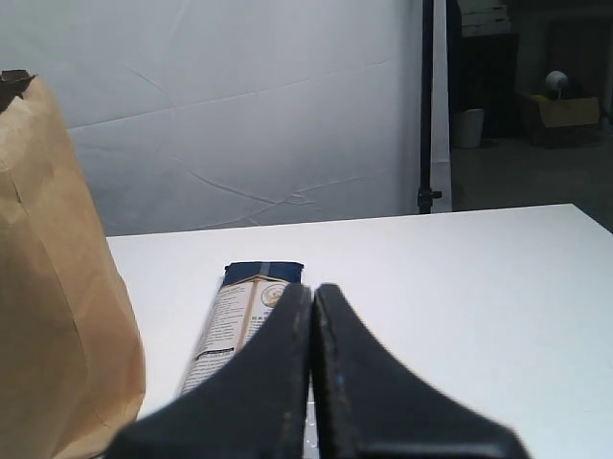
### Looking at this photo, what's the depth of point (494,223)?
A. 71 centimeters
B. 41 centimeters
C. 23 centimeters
A

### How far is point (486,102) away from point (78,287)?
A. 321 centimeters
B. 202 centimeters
A

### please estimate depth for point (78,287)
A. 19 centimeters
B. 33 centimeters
B

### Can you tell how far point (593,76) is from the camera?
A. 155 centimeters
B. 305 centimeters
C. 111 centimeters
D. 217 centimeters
B

